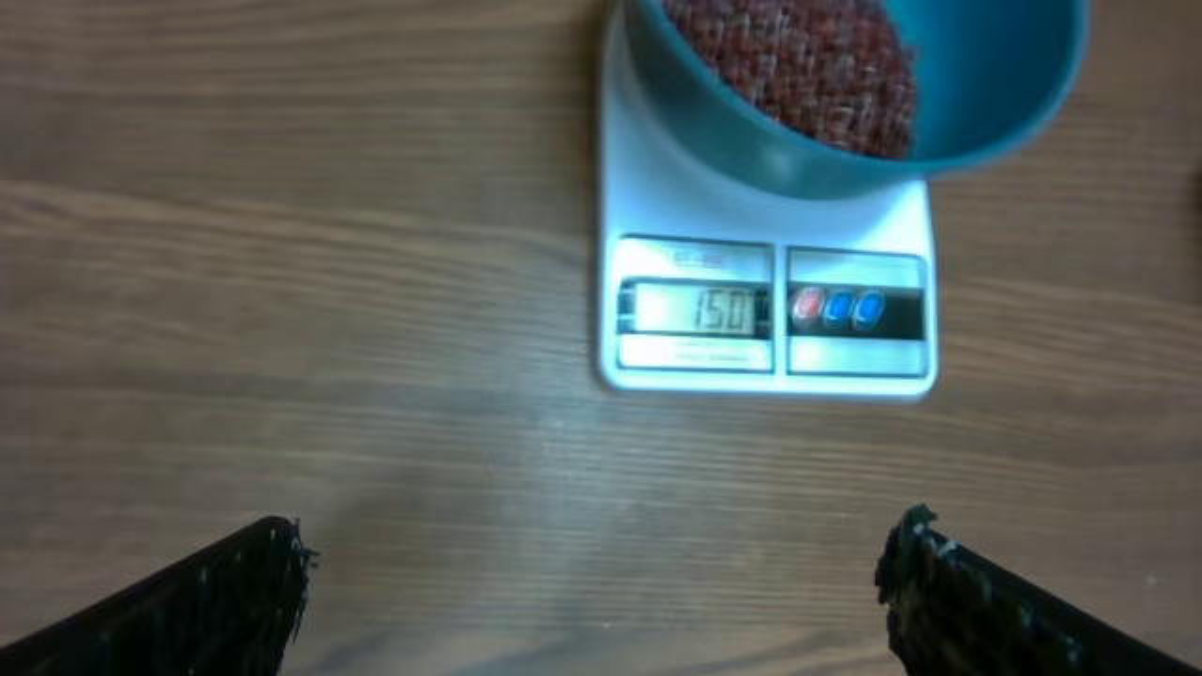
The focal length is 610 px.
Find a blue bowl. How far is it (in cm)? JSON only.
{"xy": [1000, 47], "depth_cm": 23.7}
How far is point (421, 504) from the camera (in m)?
0.234
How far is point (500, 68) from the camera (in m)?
0.283
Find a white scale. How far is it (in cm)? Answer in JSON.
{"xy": [770, 288], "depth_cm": 26.0}
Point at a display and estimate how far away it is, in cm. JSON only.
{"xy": [678, 308], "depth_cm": 25.2}
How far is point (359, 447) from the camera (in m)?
0.235
